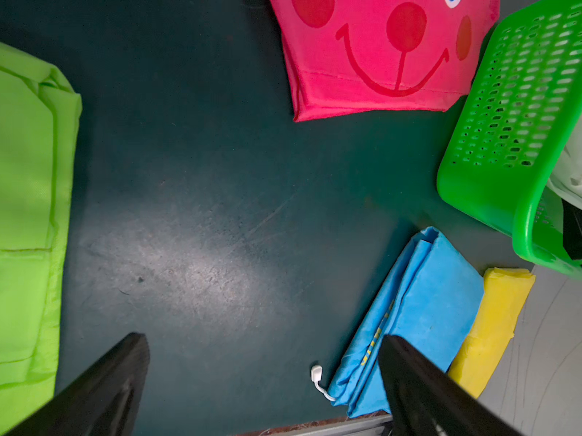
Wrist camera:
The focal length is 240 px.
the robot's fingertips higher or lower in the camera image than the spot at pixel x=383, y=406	higher
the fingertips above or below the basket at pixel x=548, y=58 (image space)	below
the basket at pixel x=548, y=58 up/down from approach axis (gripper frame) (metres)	up by 0.104
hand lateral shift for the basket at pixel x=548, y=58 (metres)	right by 0.243
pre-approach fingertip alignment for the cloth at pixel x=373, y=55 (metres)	right by 0.082, then up by 0.104
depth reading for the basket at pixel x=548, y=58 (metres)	0.208
